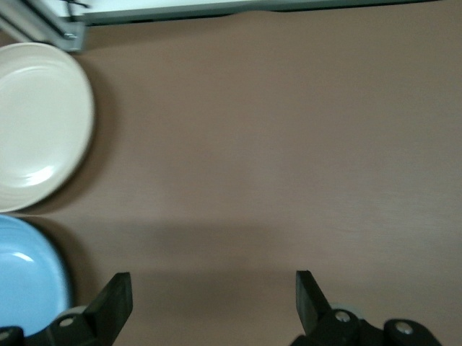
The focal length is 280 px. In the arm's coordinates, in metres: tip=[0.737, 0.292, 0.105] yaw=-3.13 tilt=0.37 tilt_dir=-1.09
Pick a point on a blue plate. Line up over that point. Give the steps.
Blue plate: pixel (34, 280)
Spot straight below the gripper: (240, 259)
Offset right in the image ≈ -0.219 m
Offset up in the image ≈ -0.020 m
Image right, in the arm's axes = (cos(yaw), sin(yaw)) = (cos(-3.13), sin(-3.13)) = (-1.000, -0.012)
Image up, in the arm's axes = (-sin(yaw), cos(yaw)) = (0.012, -1.000)
Move = offset right × image right + offset up × image up = -0.219 × (-1.000, -0.012) + (-0.020) × (0.012, -1.000) = (0.219, 0.023) m
Goal = tip + move = (0.737, 0.292) + (0.219, 0.023) = (0.956, 0.315) m
Distance to move = √(0.219² + 0.023²) = 0.220 m
Lined up before moving (within 0.02 m)? 0.220 ≥ 0.02, so no
